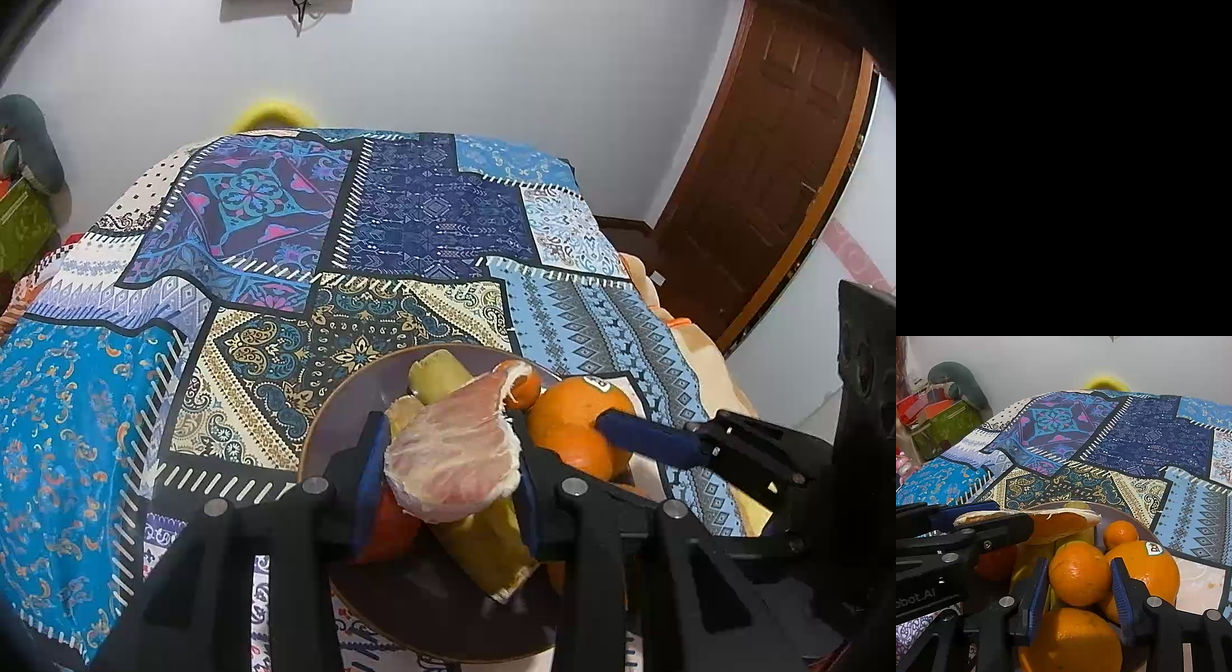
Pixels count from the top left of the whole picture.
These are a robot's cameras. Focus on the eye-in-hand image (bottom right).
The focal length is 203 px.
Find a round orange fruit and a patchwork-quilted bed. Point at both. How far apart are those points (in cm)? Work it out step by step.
Round orange fruit: at (1079, 574), depth ≈ 11.2 cm
Patchwork-quilted bed: at (1149, 442), depth ≈ 32.1 cm
Gap across the image ≈ 20.2 cm
Depth gap = 32.1 - 11.2 = 20.9 cm
Distance = sqrt(gap across the image^2 + depth gap^2) = sqrt(20.2^2 + 20.9^2) = 29.1 cm
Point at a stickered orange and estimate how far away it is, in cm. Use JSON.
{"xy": [1149, 563], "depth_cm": 12.7}
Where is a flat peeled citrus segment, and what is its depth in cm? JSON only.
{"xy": [1051, 520], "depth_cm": 13.7}
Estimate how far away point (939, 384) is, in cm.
101.1
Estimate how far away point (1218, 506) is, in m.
0.216
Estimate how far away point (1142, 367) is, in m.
0.866
